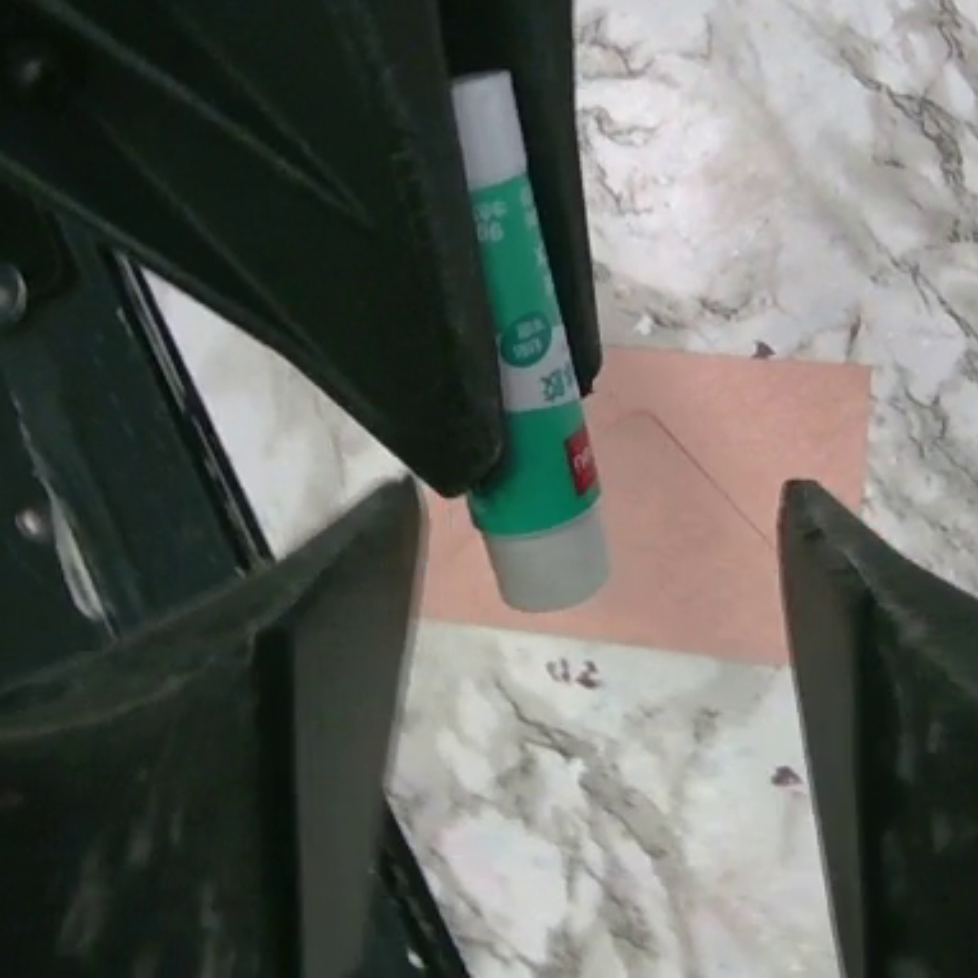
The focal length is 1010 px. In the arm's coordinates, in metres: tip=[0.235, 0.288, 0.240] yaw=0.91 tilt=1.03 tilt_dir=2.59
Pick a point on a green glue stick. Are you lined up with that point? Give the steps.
Green glue stick: pixel (534, 511)
Going straight down, the gripper lands at: (601, 503)
Error right in the image ≈ -0.005 m
Error up in the image ≈ -0.001 m
Image right, in the arm's axes = (cos(yaw), sin(yaw)) = (cos(0.91), sin(0.91)) = (0.614, 0.790)
Image up, in the arm's axes = (-sin(yaw), cos(yaw)) = (-0.790, 0.614)
Move = error right × image right + error up × image up = -0.005 × (0.614, 0.790) + (-0.001) × (-0.790, 0.614) = (-0.002, -0.005) m
Goal = tip + move = (0.235, 0.288) + (-0.002, -0.005) = (0.233, 0.283) m
Length of the move = √((-0.002)² + (-0.005)²) = 0.005 m
Lined up (within 0.02 m)? 0.005 < 0.02, so yes
